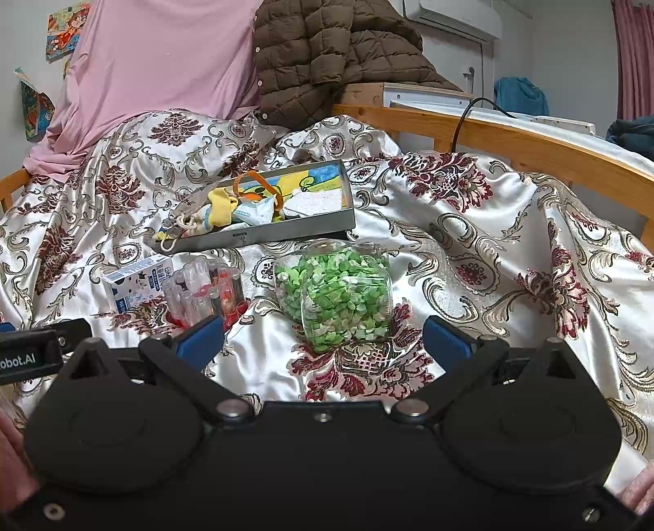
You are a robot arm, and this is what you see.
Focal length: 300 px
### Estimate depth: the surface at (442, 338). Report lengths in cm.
~11.2 centimeters

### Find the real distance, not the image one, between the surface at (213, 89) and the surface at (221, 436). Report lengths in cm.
~135.7 centimeters

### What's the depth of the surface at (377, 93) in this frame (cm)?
~80.1 centimeters

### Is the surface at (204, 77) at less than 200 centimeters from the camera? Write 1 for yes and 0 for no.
1

